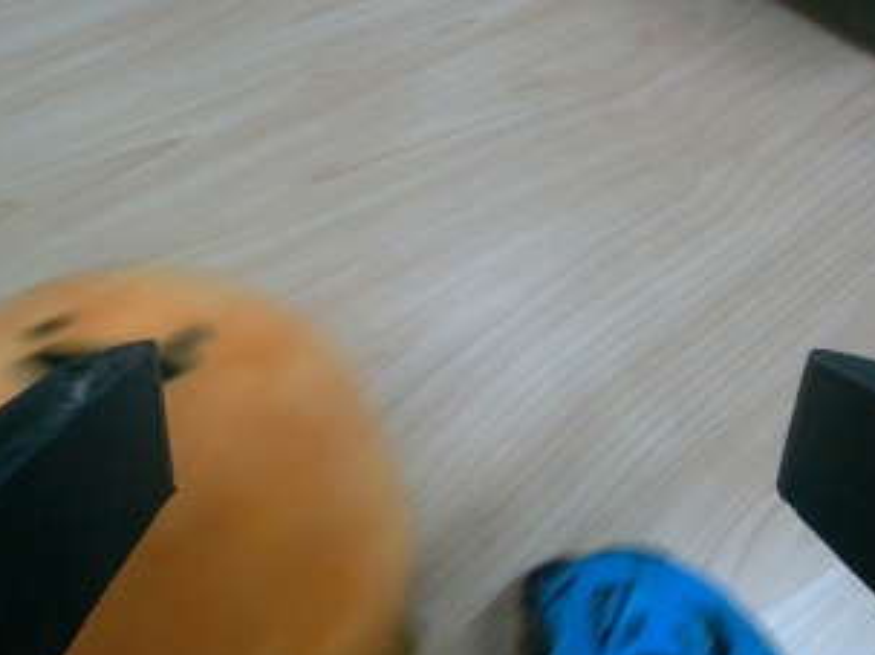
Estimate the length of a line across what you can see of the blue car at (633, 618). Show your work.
Real size ~ 6.1 cm
Opposite edges: (524, 618), (752, 618)
Apparent size = 752 - 524 = 228 px
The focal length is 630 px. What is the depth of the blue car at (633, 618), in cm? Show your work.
Distance from the camera = focal length * real size / apparent size = 630 * 6.1 / 228 = 16.9 cm
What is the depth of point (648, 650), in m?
0.16
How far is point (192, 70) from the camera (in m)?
0.31
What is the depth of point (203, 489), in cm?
10.3
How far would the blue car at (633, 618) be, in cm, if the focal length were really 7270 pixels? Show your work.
Distance from the camera = focal length * real size / apparent size = 7270 * 6.1 / 228 = 194.5 cm
